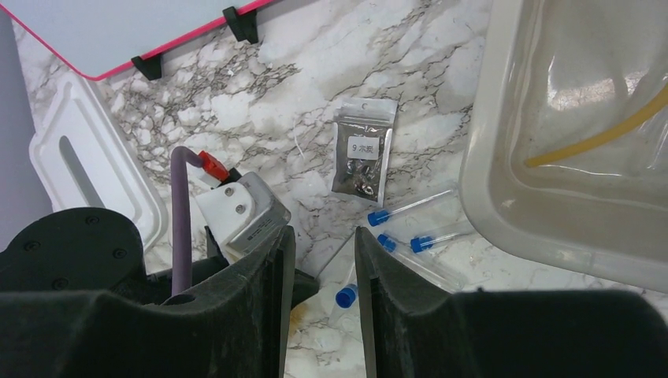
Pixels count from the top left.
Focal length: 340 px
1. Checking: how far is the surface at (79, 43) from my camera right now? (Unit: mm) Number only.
411
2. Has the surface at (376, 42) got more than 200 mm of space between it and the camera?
yep
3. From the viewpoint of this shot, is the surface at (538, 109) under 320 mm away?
yep
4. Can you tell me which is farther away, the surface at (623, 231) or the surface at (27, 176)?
surface at (27, 176)
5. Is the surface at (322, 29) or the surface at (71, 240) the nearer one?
surface at (71, 240)
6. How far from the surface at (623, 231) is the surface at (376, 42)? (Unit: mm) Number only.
236
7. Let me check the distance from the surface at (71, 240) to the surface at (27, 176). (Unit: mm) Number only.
612
